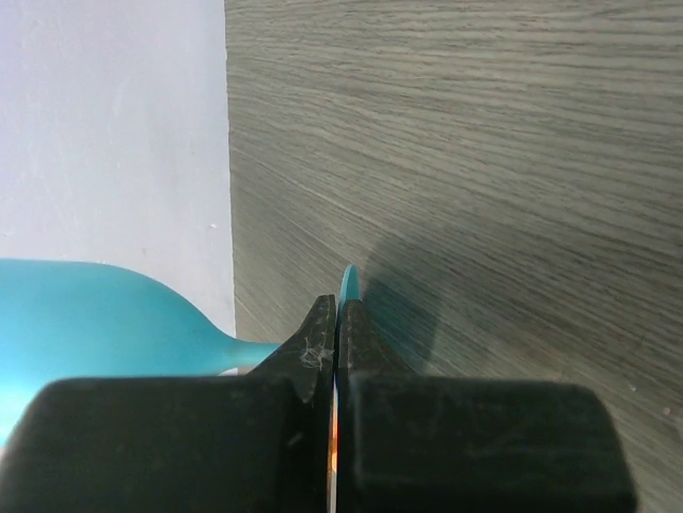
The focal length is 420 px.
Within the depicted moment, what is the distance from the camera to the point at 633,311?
10.5 cm

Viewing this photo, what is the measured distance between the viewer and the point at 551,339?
0.125 metres

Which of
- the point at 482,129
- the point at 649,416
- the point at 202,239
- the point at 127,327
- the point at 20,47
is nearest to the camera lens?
the point at 649,416

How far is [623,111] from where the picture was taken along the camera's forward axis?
9.7 cm

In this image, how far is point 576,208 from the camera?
0.364 feet

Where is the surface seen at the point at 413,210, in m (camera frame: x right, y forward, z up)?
(0.028, 0.161, 0.019)

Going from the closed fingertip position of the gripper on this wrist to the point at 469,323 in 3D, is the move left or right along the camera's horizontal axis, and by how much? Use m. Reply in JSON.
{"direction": "right", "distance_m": 0.048}

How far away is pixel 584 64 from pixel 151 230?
319mm

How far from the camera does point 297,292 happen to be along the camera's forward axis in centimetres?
25.5

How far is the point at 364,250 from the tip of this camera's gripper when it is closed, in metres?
0.048

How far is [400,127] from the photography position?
0.517 ft

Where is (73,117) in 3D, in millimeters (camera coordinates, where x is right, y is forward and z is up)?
(-179, 275, 94)

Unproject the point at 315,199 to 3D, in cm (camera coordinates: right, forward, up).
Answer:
(-1.4, 21.7, 3.1)

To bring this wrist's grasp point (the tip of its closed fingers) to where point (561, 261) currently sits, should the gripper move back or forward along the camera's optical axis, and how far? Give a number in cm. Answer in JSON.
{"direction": "back", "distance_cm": 3.2}

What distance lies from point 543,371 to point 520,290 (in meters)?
0.026

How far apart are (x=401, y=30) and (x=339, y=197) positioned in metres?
0.076

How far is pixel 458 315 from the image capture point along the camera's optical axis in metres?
0.153

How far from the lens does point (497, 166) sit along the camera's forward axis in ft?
0.419

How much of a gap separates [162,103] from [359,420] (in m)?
0.322

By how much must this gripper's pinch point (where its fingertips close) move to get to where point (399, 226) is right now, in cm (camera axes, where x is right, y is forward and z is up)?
(2.6, 2.0, 3.0)

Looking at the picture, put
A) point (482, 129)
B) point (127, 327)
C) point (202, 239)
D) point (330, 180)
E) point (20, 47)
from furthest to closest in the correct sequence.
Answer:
point (202, 239) > point (20, 47) > point (330, 180) > point (127, 327) > point (482, 129)

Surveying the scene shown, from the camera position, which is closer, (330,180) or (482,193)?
(482,193)

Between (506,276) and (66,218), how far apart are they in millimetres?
302

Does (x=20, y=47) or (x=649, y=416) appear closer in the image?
(x=649, y=416)

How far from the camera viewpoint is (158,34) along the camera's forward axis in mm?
284

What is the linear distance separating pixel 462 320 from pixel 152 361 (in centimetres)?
11.9

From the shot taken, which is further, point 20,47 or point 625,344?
point 20,47
